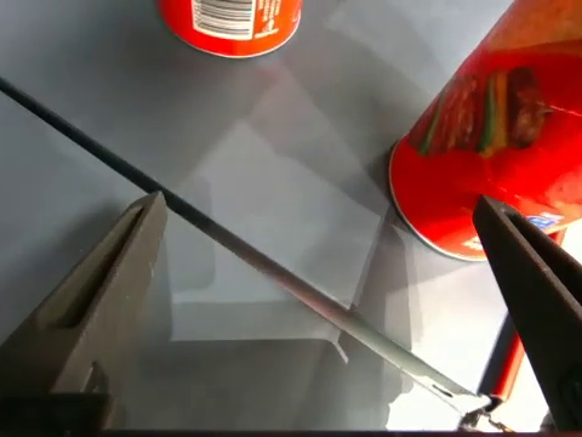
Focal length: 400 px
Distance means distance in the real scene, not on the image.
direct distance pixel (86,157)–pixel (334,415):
136 mm
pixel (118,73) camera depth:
177 mm
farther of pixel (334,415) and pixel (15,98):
Pixel (15,98)
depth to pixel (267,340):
144 mm
